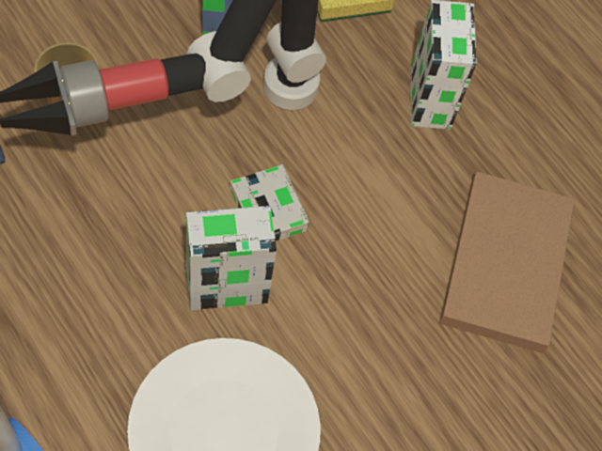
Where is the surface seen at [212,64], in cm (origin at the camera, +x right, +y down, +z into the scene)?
(-10.8, -19.6, 133.8)

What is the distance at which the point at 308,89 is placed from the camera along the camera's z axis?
152.7cm

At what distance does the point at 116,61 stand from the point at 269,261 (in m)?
0.442

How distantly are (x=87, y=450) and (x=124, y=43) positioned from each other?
1.948 ft

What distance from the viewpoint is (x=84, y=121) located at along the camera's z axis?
131.1cm

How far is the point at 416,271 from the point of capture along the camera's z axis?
1.451 meters

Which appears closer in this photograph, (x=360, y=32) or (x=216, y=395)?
(x=216, y=395)

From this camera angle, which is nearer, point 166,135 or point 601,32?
point 166,135

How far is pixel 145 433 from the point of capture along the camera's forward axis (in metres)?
1.304

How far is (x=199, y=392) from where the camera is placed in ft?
4.406

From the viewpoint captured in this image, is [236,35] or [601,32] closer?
[236,35]

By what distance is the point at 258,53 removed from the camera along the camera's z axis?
62.62 inches

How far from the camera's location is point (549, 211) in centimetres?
147.9

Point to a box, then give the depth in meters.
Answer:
(229, 256), 1.272 meters

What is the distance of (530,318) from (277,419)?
34.6 centimetres

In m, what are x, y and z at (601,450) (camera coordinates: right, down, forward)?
(0.370, 0.278, 1.359)

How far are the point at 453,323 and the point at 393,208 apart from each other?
0.185m

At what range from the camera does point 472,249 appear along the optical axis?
1.442 meters
